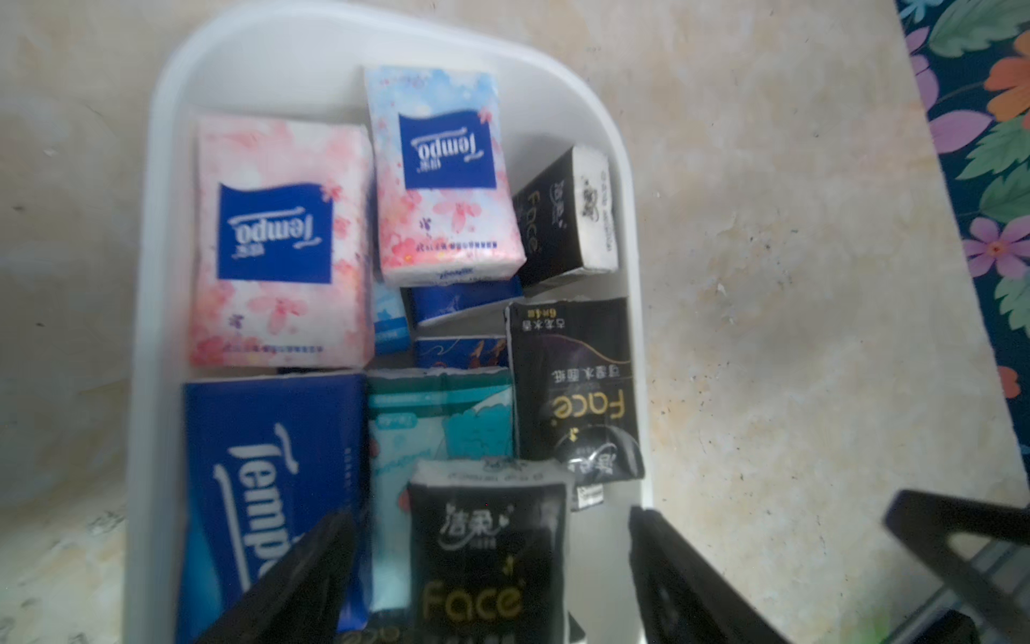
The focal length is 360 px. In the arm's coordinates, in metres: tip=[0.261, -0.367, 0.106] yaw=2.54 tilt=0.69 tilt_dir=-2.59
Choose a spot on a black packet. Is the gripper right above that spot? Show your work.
Black packet: at (486, 580)
Going straight down, the gripper lands at: (500, 527)
Gap right in the image ~ -0.005 m
Gap up in the image ~ -0.008 m
Image right, in the arm's axes = (cos(yaw), sin(yaw)) = (cos(2.54), sin(2.54)) = (-0.824, 0.566)
Image up, in the arm's axes = (-sin(yaw), cos(yaw)) = (-0.566, -0.824)
Move = gap right * image right + gap up * image up = -0.005 * (-0.824, 0.566) + (-0.008) * (-0.566, -0.824) = (0.009, 0.004) m
Goal = tip + move = (0.261, -0.367) + (0.009, 0.004) = (0.270, -0.363) m
Distance to move = sqrt(0.009**2 + 0.004**2) = 0.010 m
Lined up (within 0.02 m)? 0.010 < 0.02, so yes
